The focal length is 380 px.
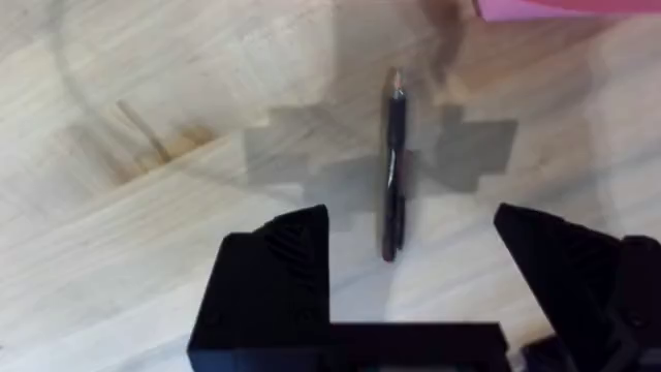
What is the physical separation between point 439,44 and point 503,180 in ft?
0.377

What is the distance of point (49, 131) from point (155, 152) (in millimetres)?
61

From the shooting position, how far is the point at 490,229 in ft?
0.990

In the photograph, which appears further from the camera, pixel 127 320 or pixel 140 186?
pixel 127 320

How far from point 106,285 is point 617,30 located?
396 mm

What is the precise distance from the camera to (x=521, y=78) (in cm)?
24.6

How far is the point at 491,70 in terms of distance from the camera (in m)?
0.241

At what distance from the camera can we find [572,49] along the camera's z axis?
24.0 cm

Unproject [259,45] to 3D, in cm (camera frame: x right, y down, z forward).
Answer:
(-4.0, -8.4, 21.9)

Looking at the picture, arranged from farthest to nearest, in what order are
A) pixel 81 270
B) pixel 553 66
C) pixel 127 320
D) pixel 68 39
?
1. pixel 127 320
2. pixel 81 270
3. pixel 553 66
4. pixel 68 39

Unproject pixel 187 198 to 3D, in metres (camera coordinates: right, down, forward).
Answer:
(-0.097, 0.006, 0.260)

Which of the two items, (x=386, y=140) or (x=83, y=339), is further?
(x=83, y=339)

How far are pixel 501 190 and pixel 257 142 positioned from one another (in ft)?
0.605

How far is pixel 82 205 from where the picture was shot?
254 millimetres

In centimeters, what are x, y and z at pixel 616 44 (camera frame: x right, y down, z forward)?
(18.6, -9.3, 24.2)

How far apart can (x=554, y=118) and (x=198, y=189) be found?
0.251 m

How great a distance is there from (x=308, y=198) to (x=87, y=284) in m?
0.181

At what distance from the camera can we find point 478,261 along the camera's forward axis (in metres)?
0.317

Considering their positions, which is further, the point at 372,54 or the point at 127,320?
the point at 127,320

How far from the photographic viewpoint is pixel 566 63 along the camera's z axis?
244 millimetres

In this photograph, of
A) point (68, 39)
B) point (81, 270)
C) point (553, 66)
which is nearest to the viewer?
point (68, 39)

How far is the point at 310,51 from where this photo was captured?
0.224 meters

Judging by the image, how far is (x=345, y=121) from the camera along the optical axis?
246mm
